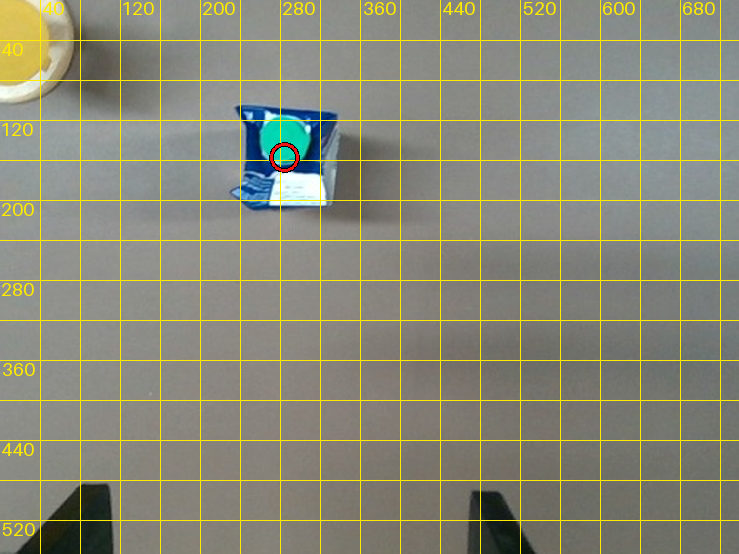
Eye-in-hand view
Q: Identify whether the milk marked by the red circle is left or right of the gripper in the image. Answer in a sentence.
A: In this image, the milk marked by the red circle sits on the gripper's left.
